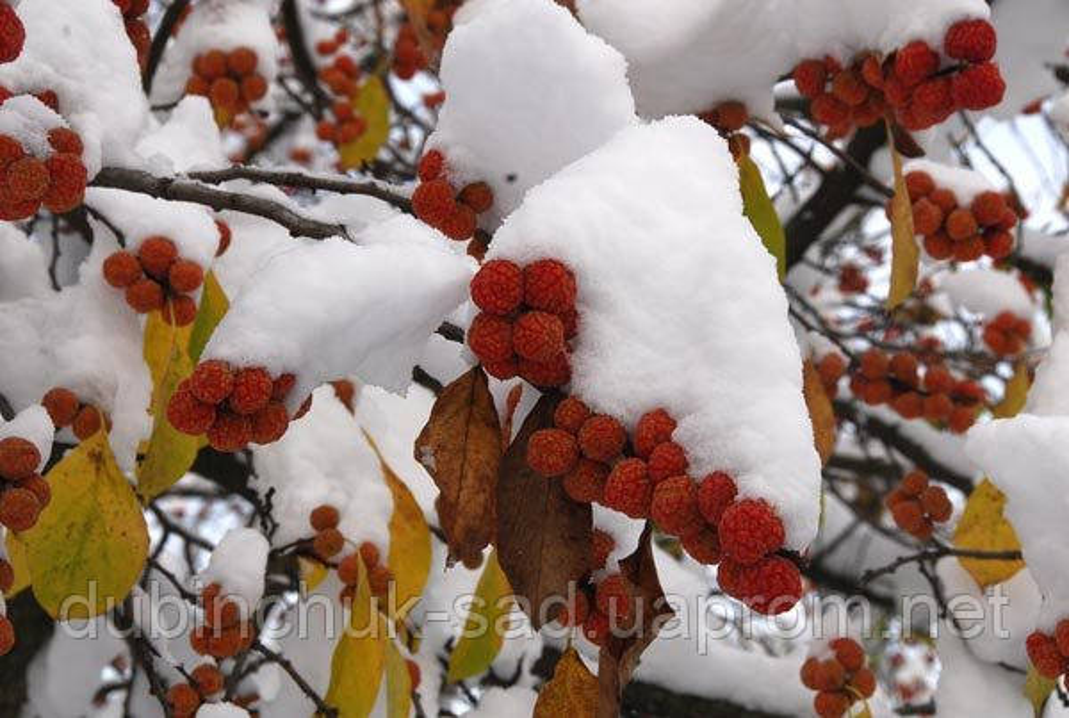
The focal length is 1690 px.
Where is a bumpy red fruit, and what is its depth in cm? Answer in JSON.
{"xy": [750, 531], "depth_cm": 52.1}
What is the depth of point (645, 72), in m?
0.811
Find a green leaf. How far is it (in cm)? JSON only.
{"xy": [86, 535], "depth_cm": 72.2}
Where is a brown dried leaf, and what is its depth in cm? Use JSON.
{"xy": [538, 526], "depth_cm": 59.7}
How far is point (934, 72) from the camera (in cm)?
70.9
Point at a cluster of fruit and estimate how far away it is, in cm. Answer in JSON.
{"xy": [670, 497], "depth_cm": 53.9}
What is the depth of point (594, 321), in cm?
57.9
